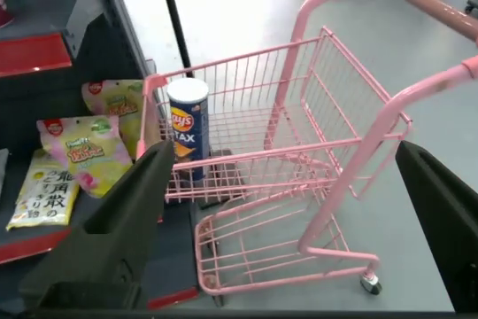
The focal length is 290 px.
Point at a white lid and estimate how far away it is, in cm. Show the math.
Position in the image: (187, 89)
Edges: (166, 90), (208, 90)
Size in the image = 208 − 166 = 42 px
Actual size ≈ 6.6 cm
Depth = focal length × actual size ÷ size in the image = 290 × 6.6 ÷ 42 = 45.6 cm
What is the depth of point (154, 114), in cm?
64.5
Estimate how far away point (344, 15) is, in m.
2.60
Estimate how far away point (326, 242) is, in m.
1.17
